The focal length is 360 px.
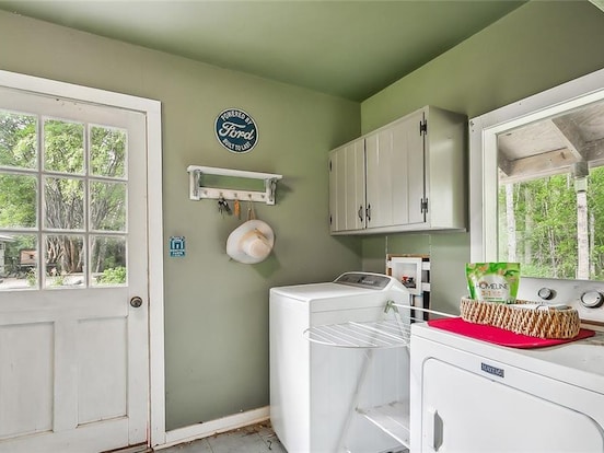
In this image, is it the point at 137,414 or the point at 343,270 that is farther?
the point at 343,270

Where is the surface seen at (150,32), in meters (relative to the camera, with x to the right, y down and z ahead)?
(-0.85, -1.09, 2.07)

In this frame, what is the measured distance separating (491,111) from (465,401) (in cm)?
148

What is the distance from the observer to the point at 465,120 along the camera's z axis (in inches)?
80.7

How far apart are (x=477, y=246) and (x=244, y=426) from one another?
1890 mm

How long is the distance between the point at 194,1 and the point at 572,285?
7.20 ft

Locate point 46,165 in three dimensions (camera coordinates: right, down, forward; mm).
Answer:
(-1390, -331, 2028)

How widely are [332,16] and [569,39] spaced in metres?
1.12

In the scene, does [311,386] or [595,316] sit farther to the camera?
[311,386]

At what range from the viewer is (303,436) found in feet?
6.32

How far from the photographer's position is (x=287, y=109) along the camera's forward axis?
2703mm

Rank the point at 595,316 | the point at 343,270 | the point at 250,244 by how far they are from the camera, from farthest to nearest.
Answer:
1. the point at 343,270
2. the point at 250,244
3. the point at 595,316

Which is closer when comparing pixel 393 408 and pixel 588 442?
pixel 588 442

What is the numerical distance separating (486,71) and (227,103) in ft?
5.31

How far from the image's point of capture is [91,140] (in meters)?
2.14

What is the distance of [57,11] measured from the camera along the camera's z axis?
6.25 feet

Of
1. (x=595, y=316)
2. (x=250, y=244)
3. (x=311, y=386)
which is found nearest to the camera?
(x=595, y=316)

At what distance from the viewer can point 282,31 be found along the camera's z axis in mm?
2029

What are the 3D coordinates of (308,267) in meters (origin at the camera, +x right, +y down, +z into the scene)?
(0.05, 0.31, 2.75)

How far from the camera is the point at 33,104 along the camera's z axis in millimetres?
1992

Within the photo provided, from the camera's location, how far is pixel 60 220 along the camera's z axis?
2.05 meters

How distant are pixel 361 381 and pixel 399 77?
6.61ft

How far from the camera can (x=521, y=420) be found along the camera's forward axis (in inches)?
40.3
